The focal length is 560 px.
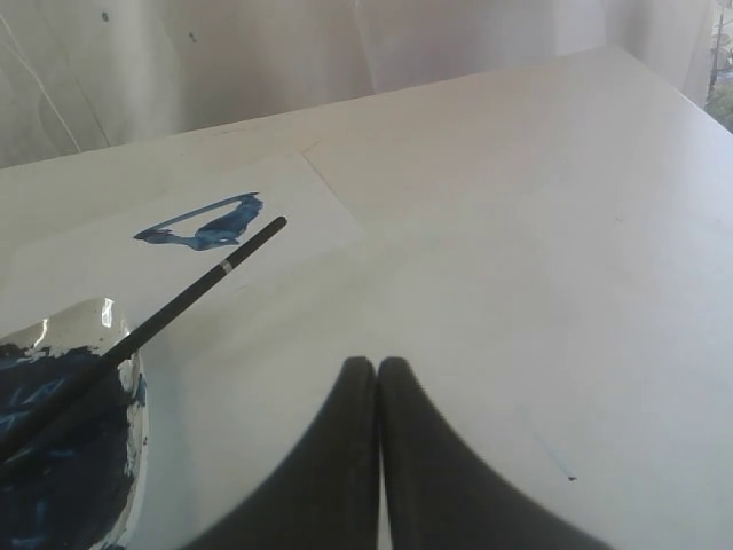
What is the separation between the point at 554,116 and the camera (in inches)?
21.61

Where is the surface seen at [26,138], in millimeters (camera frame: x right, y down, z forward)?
(-499, -166, 840)

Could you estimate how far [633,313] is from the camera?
0.330 metres

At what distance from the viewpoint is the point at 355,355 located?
34.9 cm

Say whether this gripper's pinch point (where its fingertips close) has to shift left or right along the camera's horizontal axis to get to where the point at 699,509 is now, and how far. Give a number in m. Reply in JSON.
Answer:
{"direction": "right", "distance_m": 0.138}

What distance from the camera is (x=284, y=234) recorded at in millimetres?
480

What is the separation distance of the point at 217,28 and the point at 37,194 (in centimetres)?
29.9

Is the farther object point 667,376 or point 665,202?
point 665,202

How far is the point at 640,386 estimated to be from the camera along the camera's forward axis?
0.953 ft

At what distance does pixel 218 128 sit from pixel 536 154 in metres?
0.406

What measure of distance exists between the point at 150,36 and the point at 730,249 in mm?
690

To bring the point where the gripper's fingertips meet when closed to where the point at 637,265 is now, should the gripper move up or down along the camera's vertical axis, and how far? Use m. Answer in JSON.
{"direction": "up", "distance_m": 0.024}

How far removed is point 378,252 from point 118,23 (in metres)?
0.532

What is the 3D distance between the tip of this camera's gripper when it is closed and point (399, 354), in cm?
22.5

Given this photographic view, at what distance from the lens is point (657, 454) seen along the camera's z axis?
26.0 cm

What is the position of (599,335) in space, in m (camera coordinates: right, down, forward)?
(0.133, 0.048, 0.322)

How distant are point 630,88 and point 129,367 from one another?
1.686ft

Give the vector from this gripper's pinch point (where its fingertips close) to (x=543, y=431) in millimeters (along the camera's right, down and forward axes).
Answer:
(86, 56, 161)

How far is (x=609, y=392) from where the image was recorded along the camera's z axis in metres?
0.291

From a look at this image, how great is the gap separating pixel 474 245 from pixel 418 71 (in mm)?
423

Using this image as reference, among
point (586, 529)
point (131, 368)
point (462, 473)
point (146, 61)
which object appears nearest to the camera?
point (462, 473)

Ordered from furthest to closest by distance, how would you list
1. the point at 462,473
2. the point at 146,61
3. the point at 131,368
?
the point at 146,61
the point at 131,368
the point at 462,473

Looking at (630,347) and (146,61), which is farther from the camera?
(146,61)

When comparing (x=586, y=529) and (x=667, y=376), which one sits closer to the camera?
(x=586, y=529)

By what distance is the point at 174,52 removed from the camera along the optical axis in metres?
0.746

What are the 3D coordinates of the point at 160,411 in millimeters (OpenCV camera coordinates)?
(-125, 99, 347)

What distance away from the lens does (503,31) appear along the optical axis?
28.80 inches
